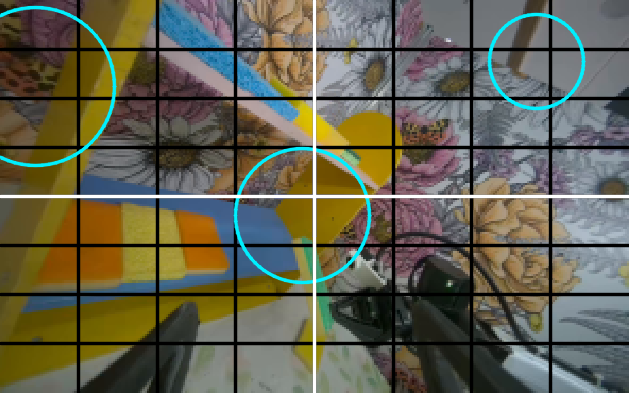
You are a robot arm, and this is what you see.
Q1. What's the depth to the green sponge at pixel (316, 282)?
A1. Roughly 12.0 inches.

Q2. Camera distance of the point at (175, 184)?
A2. About 25.6 inches from the camera.

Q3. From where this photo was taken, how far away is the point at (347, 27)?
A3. Roughly 25.7 inches from the viewpoint.

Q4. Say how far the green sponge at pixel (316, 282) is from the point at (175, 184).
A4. They're about 21.4 inches apart.

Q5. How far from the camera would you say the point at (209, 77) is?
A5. It's about 6.7 inches away.

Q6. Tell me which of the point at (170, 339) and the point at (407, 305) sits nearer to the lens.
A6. The point at (170, 339).

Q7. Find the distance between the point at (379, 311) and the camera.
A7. Around 13.1 inches.

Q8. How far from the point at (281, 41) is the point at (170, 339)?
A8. Best guess: 25.0 inches.

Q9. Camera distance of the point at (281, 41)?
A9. 22.3 inches.

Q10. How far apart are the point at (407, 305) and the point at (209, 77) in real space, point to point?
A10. About 15.2 inches.

